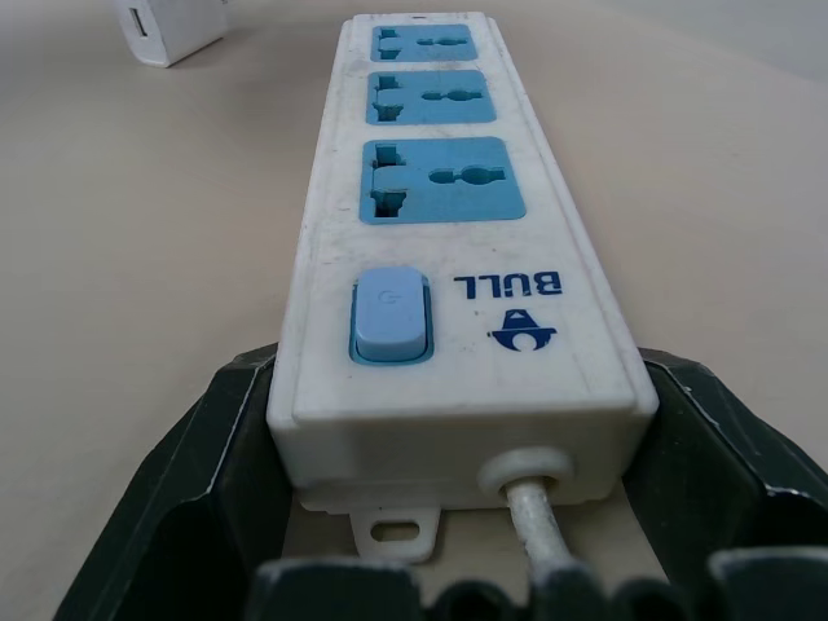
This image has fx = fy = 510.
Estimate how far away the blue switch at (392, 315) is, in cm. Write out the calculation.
Real span ≈ 1.0 cm
Endpoints: (355, 315), (426, 315)
Apparent span = 426 - 355 = 71 px
Depth = focal length · real span / apparent span = 510 · 1.0 / 71 = 7.2 cm
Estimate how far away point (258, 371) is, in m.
0.078
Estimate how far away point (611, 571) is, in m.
0.086
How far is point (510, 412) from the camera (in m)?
0.068
